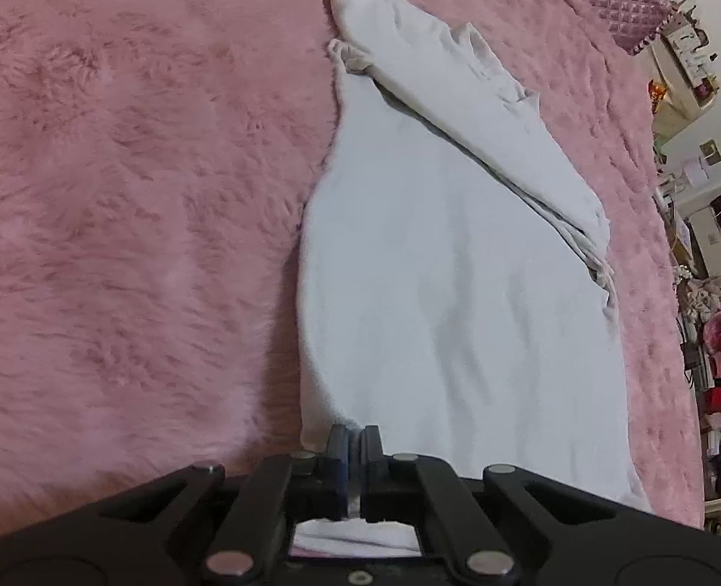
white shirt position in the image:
(x=445, y=297)
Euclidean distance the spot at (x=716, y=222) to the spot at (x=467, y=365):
257.1 centimetres
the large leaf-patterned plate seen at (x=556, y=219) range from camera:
not in this picture
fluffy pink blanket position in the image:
(x=70, y=225)
